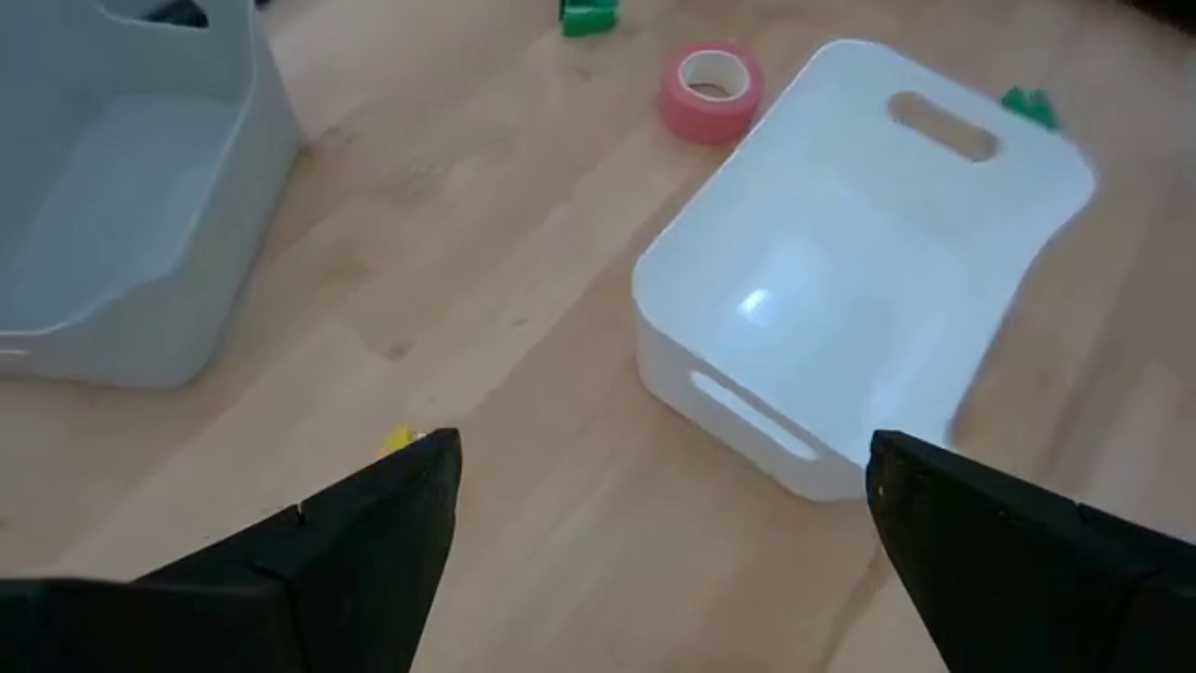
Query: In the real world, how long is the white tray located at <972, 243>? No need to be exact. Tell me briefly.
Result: Along its longest axis, the white tray located at <972, 243> measures 0.21 m.
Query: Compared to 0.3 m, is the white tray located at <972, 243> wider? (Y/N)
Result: N.
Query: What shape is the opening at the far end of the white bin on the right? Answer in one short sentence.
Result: It is a long slot with rounded ends.
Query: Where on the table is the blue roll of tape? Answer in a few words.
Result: The tape roll is pink, near the top.
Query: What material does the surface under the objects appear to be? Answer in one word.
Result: Wood
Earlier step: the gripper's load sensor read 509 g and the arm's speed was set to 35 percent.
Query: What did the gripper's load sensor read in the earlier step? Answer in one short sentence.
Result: The load sensor read 509 g.
